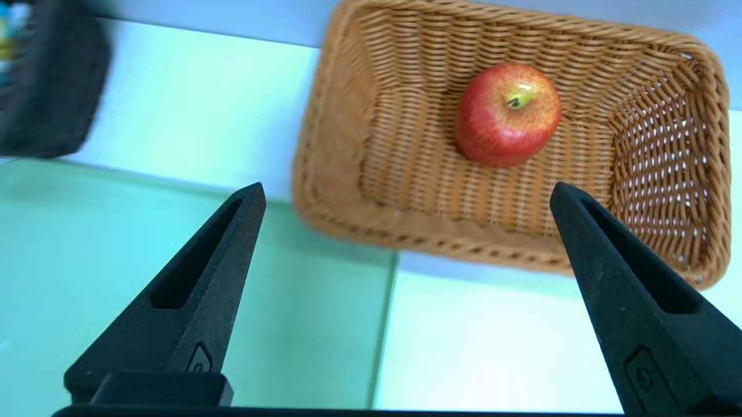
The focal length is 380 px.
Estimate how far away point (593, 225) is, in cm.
9.4
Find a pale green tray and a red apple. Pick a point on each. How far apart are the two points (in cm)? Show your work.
Pale green tray: pixel (96, 225), depth ≈ 34.0 cm
Red apple: pixel (508, 113), depth ≈ 27.6 cm
Difference in the image plane ≈ 36.2 cm
Depth difference = 34.0 - 27.6 = 6.4 cm
Straight-line distance = sqrt(difference in the image plane^2 + depth difference^2) = sqrt(36.2^2 + 6.4^2) = 36.8 cm
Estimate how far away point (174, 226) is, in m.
0.339
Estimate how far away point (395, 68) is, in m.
0.336
